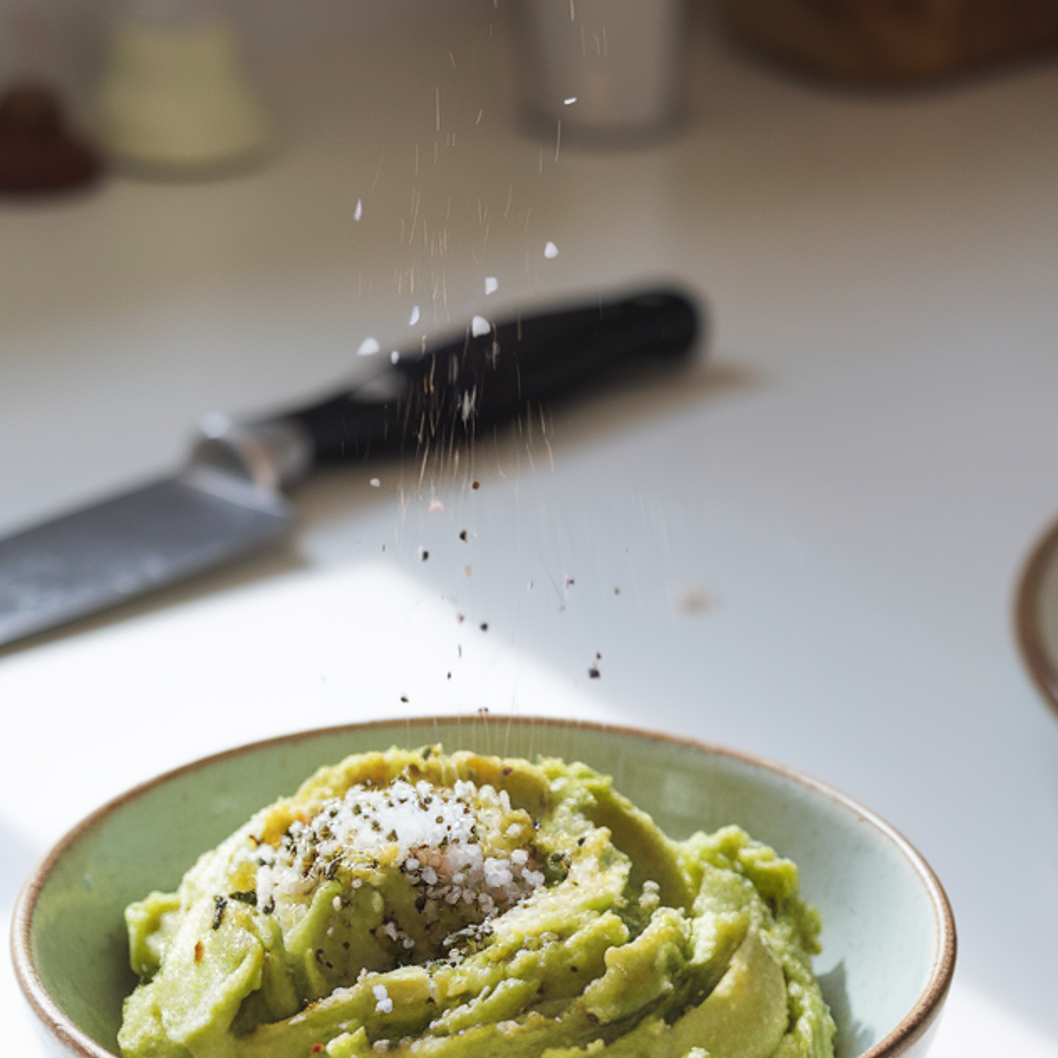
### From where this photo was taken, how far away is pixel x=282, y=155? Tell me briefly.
The distance from the camera to pixel x=282, y=155 is 950 millimetres.

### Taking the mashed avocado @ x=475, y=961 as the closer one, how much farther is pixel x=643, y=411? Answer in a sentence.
Compared with the mashed avocado @ x=475, y=961, pixel x=643, y=411 is farther from the lens by 347 millimetres.

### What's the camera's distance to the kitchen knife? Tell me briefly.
The depth at the kitchen knife is 681 millimetres.

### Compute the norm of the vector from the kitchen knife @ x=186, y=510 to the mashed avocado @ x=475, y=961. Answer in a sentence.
The estimated distance from the mashed avocado @ x=475, y=961 to the kitchen knife @ x=186, y=510 is 282 millimetres.

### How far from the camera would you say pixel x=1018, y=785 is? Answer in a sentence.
From the viewpoint of this photo, pixel x=1018, y=785 is 587 millimetres away.

